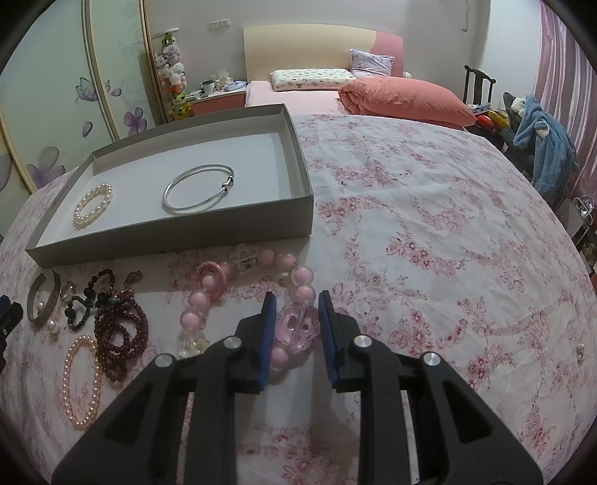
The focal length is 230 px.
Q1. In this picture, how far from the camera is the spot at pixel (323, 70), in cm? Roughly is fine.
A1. Its depth is about 152 cm.

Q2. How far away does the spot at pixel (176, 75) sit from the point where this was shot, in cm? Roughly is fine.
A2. Maybe 134 cm.

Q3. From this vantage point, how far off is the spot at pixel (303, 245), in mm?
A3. I'd say 155 mm.

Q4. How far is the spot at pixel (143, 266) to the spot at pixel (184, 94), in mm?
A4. Roughly 2074 mm in a straight line.

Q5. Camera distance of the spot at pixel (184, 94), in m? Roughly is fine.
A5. It's 1.51 m away.

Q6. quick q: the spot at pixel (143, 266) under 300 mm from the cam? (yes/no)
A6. yes

